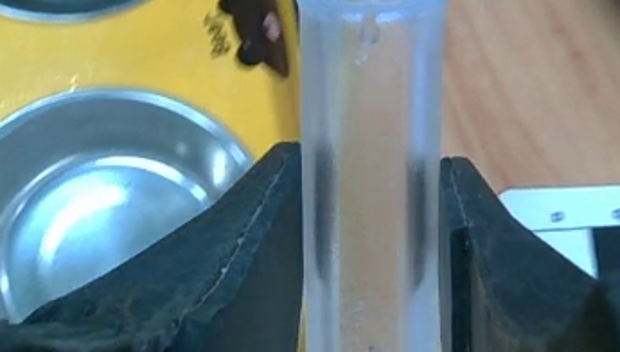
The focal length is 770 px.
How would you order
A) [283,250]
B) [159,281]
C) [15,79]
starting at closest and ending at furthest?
[159,281] < [283,250] < [15,79]

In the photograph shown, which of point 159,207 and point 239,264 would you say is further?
point 159,207

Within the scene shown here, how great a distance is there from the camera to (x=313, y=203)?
0.434ft

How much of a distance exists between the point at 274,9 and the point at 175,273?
288 millimetres

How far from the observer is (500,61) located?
425mm

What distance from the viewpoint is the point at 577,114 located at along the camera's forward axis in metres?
0.428

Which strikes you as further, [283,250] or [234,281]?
[283,250]

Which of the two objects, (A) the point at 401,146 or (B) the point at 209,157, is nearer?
(A) the point at 401,146

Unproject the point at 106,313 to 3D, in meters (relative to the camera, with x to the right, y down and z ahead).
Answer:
(-0.019, 0.012, 0.077)

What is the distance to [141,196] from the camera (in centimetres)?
35.3

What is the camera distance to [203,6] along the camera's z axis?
35.5cm

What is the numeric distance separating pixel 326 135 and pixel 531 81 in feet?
1.074

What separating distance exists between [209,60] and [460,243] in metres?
0.270

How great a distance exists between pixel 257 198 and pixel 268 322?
19 millimetres

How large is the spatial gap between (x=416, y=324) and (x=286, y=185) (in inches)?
1.35

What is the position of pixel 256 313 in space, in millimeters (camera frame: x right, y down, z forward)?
(-6, 16, 98)

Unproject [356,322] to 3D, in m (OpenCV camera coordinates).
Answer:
(0.008, 0.024, 0.134)

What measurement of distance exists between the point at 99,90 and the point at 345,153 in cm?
23.5

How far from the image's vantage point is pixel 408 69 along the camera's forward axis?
0.400 ft

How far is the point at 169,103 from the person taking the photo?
0.343 m

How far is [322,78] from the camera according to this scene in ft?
0.407

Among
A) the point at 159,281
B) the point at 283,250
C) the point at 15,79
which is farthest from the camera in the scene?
the point at 15,79

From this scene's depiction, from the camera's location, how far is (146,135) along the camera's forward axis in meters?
0.345
